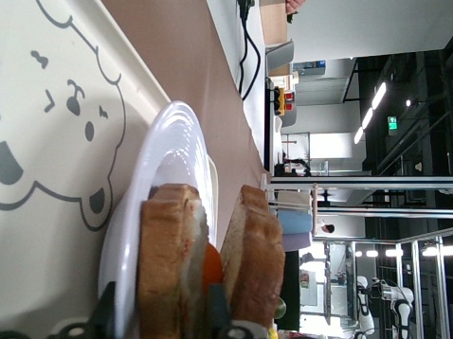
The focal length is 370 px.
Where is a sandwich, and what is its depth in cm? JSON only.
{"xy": [177, 258], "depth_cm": 15.5}
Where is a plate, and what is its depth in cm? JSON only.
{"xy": [172, 156], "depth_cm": 22.7}
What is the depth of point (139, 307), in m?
0.148
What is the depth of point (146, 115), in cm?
27.5
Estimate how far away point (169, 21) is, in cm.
33.5
